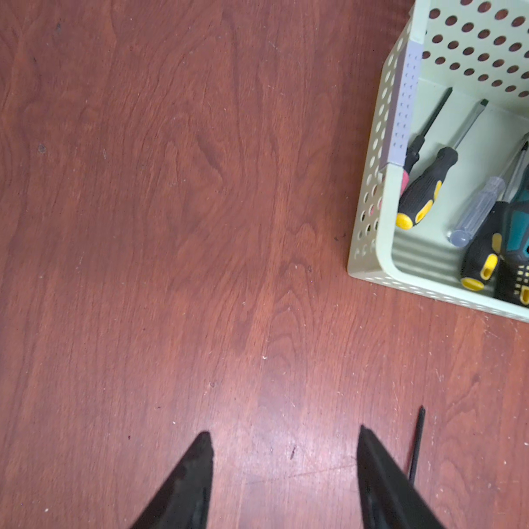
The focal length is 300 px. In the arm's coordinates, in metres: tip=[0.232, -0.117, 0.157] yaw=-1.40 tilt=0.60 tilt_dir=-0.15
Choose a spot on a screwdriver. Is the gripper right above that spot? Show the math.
Screwdriver: pixel (419, 197)
Spot straight below the gripper: (251, 355)
Error right in the picture ≈ 0.140 m
Error up in the picture ≈ 0.122 m
Picture right, in the arm's axes = (cos(yaw), sin(yaw)) = (cos(-1.40), sin(-1.40)) = (0.170, -0.985)
Picture up, in the arm's axes = (-sin(yaw), cos(yaw)) = (0.985, 0.170)
Move = error right × picture right + error up × picture up = 0.140 × (0.170, -0.985) + 0.122 × (0.985, 0.170) = (0.144, -0.117) m
New position = tip + move = (0.232, -0.117) + (0.144, -0.117) = (0.376, -0.234) m
Length of the move = √(0.144² + (-0.117)²) = 0.186 m
Lined up (within 0.02 m)? 0.186 ≥ 0.02, so no
